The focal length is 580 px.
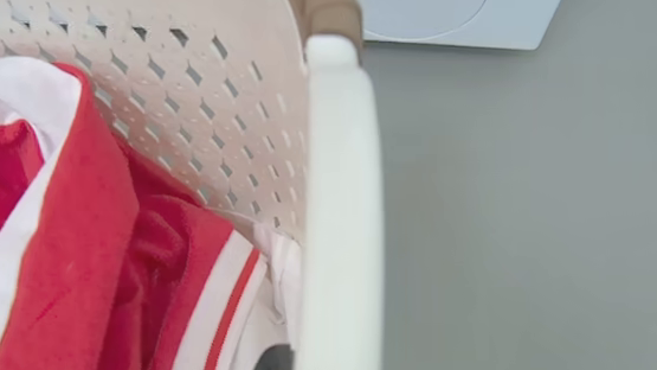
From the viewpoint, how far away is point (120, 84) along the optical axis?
19.7 cm

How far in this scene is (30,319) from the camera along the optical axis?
0.131m

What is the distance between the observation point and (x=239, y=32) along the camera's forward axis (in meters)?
0.164

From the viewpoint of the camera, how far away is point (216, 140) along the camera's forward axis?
198 millimetres

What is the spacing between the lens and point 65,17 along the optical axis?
0.185 meters

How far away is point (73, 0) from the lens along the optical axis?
181 mm

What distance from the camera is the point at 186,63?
183 mm

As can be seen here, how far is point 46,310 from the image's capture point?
0.438ft

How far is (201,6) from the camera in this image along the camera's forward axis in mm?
167
